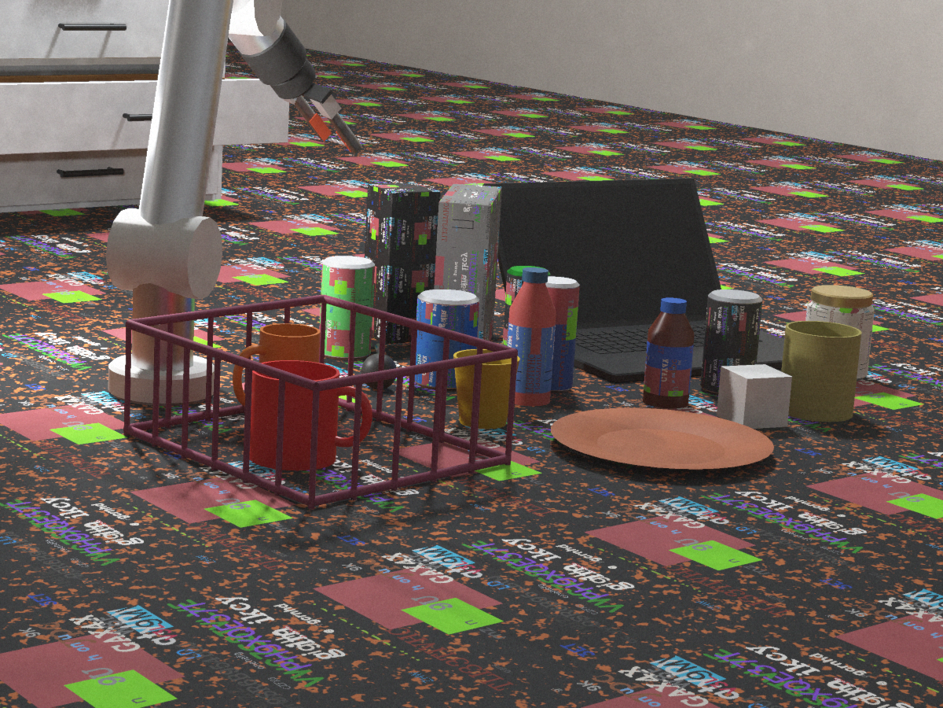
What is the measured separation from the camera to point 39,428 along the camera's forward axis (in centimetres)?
214.8

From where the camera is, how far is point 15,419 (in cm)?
217.6

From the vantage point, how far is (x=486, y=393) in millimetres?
2234

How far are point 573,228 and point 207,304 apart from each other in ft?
1.70

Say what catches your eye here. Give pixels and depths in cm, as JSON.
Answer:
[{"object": "can", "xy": [729, 333], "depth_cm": 243.7}, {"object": "box", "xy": [470, 246], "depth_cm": 253.1}]

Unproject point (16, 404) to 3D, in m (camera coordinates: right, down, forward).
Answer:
(-0.504, 0.056, 2.235)

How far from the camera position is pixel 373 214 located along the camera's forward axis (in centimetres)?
263.4

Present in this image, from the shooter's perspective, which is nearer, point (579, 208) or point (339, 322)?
point (339, 322)

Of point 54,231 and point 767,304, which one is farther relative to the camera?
point 54,231

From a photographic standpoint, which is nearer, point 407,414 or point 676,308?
point 407,414

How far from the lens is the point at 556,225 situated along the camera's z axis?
2766mm

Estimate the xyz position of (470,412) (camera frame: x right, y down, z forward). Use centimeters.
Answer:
(-0.1, 6.5, 224.7)

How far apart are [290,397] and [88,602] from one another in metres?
0.43

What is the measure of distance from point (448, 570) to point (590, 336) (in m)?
0.95

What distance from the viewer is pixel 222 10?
2272mm

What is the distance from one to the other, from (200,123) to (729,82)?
3334mm

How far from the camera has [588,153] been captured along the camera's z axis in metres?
4.63

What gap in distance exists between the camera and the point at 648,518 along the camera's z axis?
6.441 ft
